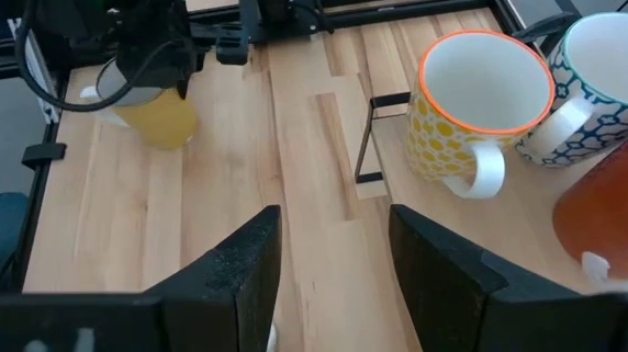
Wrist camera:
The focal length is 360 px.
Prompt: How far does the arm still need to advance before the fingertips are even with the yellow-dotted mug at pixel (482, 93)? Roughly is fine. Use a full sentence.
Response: Along where the gripper points, the separation between its tips and the yellow-dotted mug at pixel (482, 93) is 17 cm.

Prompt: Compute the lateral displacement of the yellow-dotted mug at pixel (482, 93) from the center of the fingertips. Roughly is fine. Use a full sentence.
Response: The sideways correction needed to align the end effector with the yellow-dotted mug at pixel (482, 93) is 12 cm right.

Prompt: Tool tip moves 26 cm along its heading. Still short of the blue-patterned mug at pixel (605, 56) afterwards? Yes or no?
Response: No.

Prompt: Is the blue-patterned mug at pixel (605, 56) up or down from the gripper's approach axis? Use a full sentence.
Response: In gripper coordinates, pointing straight at the blue-patterned mug at pixel (605, 56) requires the gripper to move up.

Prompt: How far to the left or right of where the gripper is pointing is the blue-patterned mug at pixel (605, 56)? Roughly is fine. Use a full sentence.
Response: Centering the tool tip on the blue-patterned mug at pixel (605, 56) calls for a sideways translation of 20 cm right.

